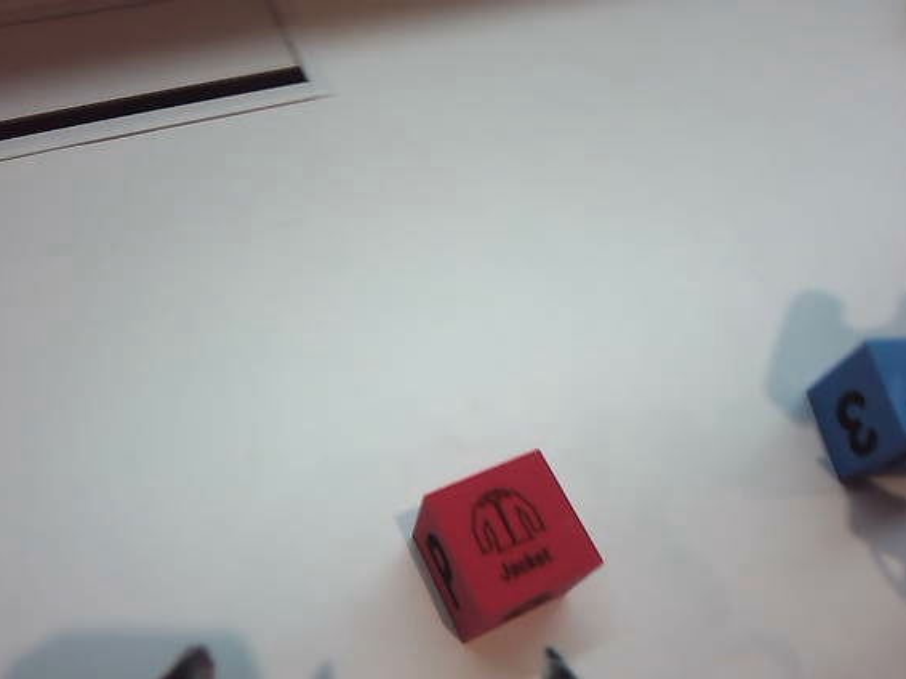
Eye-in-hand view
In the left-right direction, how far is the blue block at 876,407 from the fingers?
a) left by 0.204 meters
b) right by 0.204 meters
b
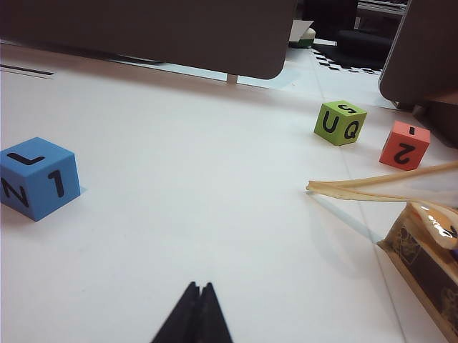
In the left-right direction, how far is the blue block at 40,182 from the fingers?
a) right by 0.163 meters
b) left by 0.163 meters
b
